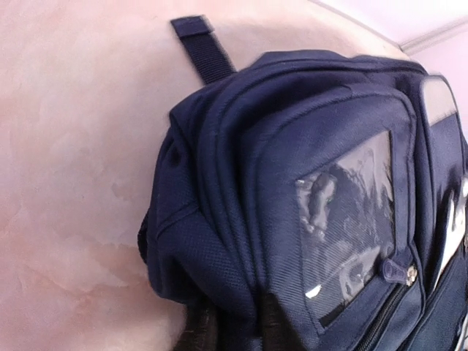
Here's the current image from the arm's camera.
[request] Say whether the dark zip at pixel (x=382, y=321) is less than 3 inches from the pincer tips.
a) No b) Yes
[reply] a) No
